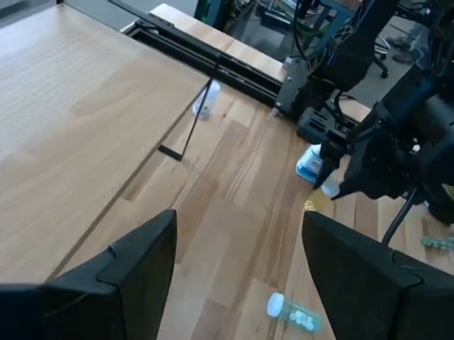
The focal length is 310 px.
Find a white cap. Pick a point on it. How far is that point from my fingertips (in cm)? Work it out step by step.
Where the fingertips would meet: pixel (246, 225), depth ≈ 11.0 cm
White cap: pixel (277, 298), depth ≈ 35.9 cm
Forward = object depth - fingertip depth = 35.9 - 11.0 = 24.9 cm
Right of the fingertips ≈ 6.0 cm
Down from the fingertips ≈ 13.0 cm
Total distance = √(forward² + right² + down²) = √(24.9² + 6.0² + 13.0²) = 28.7 cm
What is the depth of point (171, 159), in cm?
45.7
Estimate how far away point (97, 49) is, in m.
0.323
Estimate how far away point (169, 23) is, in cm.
64.2
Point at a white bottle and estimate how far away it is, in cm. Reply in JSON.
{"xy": [308, 165], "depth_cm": 50.1}
